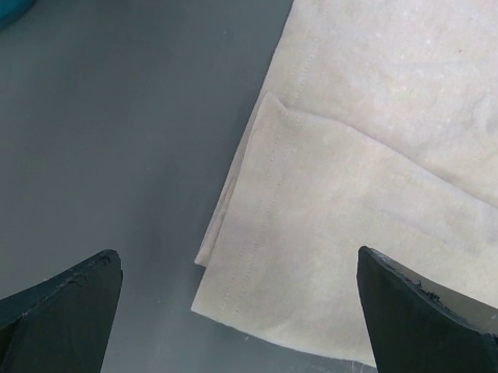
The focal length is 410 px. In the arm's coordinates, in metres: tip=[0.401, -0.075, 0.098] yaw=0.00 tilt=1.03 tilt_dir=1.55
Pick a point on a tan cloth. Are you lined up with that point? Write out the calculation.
Tan cloth: pixel (429, 54)
Where the gripper would land if it went straight down: (232, 263)
Error right in the picture ≈ 0.116 m
Error up in the picture ≈ 0.122 m
Picture right, in the arm's axes = (cos(yaw), sin(yaw)) = (cos(0.00), sin(0.00)) = (1.000, 0.000)
Picture up, in the arm's axes = (-sin(yaw), cos(yaw)) = (0.000, 1.000)
Move = error right · picture right + error up · picture up = 0.116 · (1.000, 0.000) + 0.122 · (0.000, 1.000) = (0.116, 0.122) m
New position = tip + move = (0.401, -0.075) + (0.116, 0.122) = (0.517, 0.047) m
Distance to move = √(0.116² + 0.122²) = 0.168 m
Lined up (within 0.02 m)? 0.168 ≥ 0.02, so no
